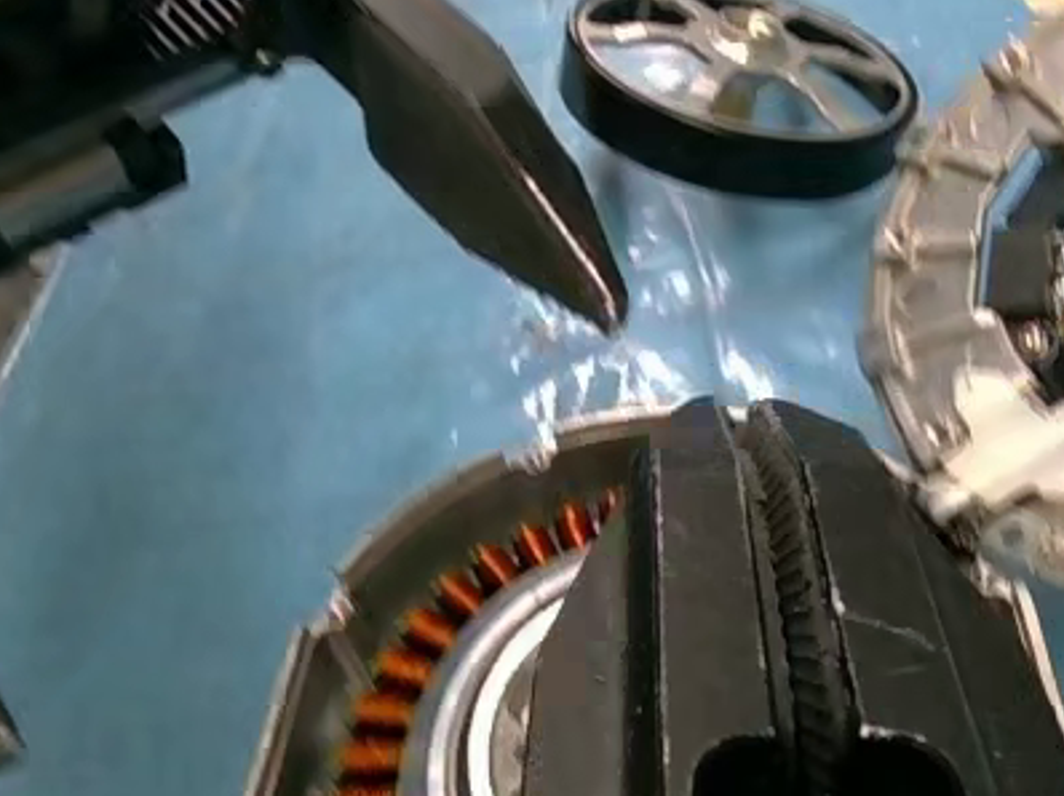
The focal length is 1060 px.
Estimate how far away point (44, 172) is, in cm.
15.1
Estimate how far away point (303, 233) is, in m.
0.264
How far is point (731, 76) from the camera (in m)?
0.237
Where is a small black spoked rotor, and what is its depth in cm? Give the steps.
Pixel: (736, 86)
Edges: (564, 46), (902, 130)
Apparent size = sqrt((902 - 564)^2 + (130 - 46)^2) = 348 px
Physical size ≈ 7.7 cm
Distance = focal length * physical size / apparent size = 1060 * 7.7 / 348 = 23.5 cm
